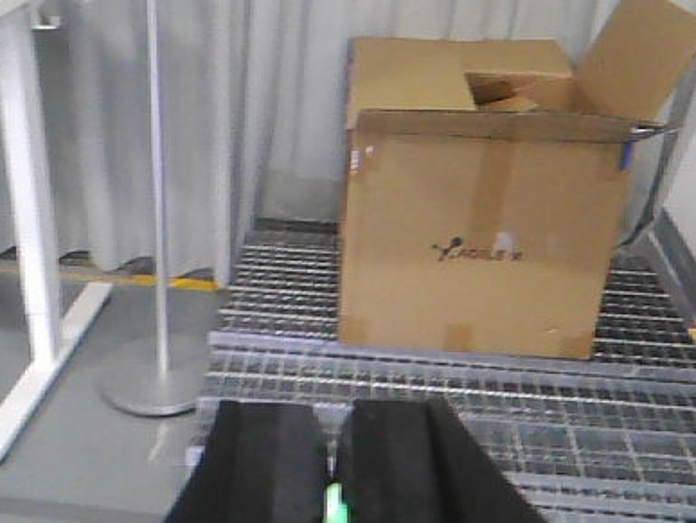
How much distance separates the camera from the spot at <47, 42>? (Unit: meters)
Estimated at 2.061 m.
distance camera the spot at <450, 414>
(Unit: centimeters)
11.5 cm or so.
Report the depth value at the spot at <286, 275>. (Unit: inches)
Roughly 78.6 in.
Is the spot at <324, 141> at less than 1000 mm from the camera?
no
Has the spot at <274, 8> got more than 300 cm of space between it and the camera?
no
